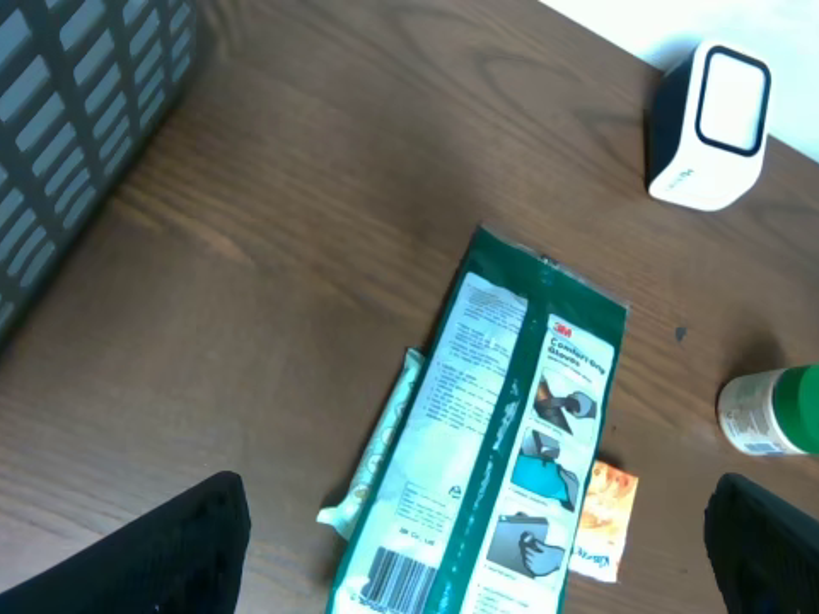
Prompt: Which way should a wrist camera swing, left or right, to re-center its view from the green lid to the package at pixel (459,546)?
Response: left

Prompt: Which way in the image would the package need to slide to cover the green lid, left or right?
Response: right

